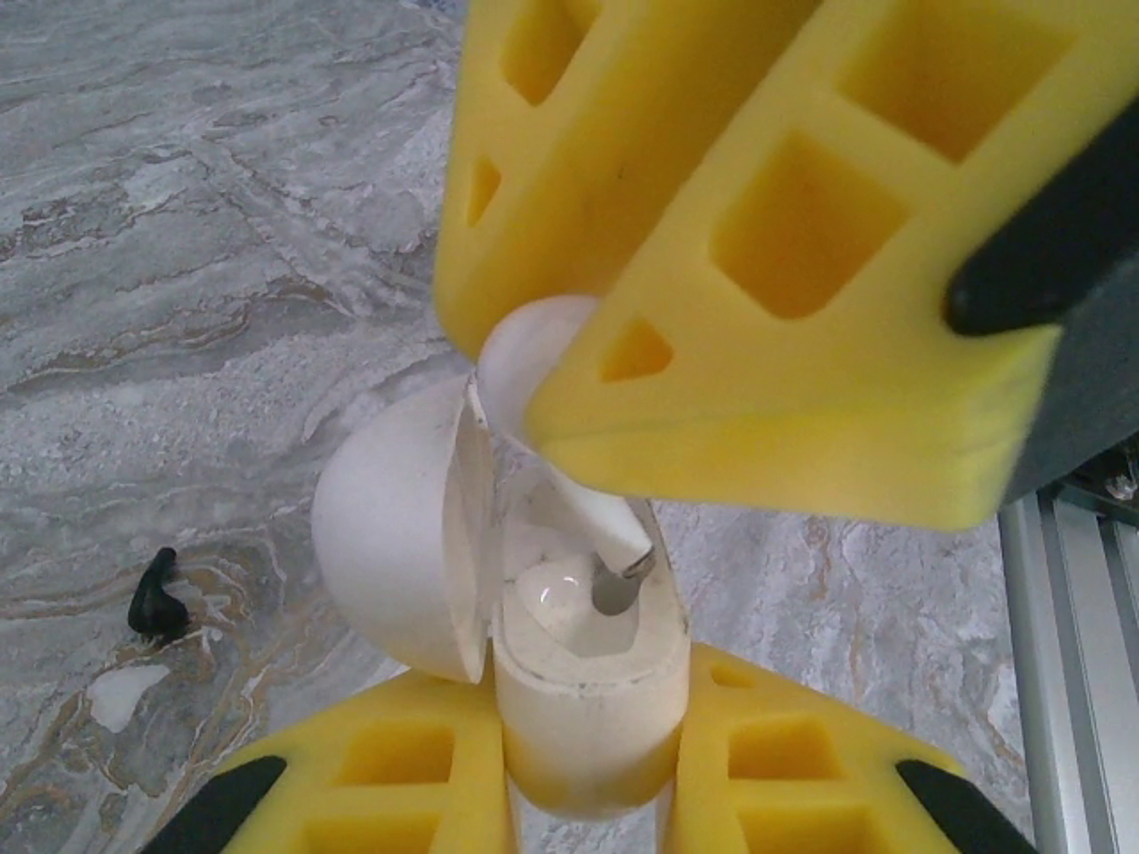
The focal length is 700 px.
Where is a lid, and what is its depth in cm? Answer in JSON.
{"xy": [404, 493], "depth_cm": 6.6}
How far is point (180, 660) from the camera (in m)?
0.221
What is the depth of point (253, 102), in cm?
45.6
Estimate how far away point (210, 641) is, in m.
0.226
